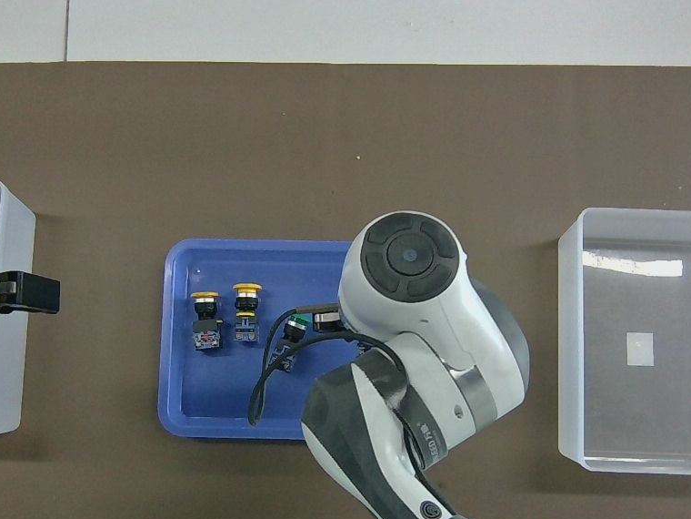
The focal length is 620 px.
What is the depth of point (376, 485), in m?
0.42
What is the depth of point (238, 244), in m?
0.85
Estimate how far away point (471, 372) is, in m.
0.45
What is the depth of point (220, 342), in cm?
84.3
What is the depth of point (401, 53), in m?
0.90
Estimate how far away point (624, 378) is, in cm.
84.5
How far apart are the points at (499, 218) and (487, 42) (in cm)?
26.4
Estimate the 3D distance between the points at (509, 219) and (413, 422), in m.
0.53
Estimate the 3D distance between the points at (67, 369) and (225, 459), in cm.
24.8
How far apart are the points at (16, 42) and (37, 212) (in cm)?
26.1
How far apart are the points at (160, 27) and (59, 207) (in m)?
0.30
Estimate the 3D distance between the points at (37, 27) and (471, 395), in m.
0.85
